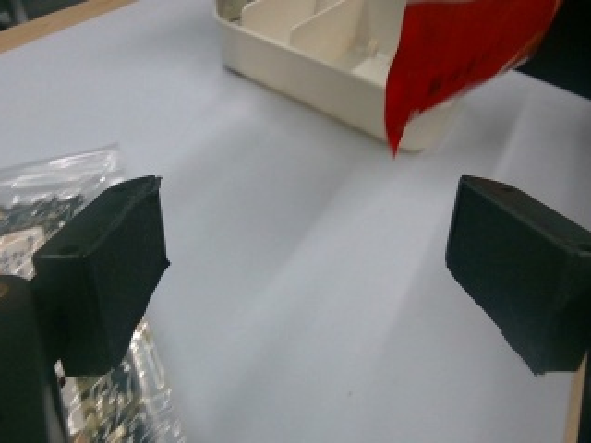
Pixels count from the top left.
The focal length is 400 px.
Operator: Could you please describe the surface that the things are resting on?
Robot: They are resting on a smooth, plain, light grey tabletop.
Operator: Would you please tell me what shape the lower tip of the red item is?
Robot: The lower tip of the red item narrows to a sharp point.
Operator: In this picture, how far from the camera is the spot at pixel (257,316)? (in inches) Leave out the unit.
Robot: 8.9
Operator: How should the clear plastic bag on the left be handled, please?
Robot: Please grip it gently and keep it level, so that the plastic doesn't tear and the small items inside don't spill.
Operator: Estimate depth: the divided tray located at (325,47). (in inches) Leave out the unit.
Robot: 15.1
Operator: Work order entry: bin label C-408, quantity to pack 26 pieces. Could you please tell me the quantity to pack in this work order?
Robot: The quantity to pack is 26 pieces.
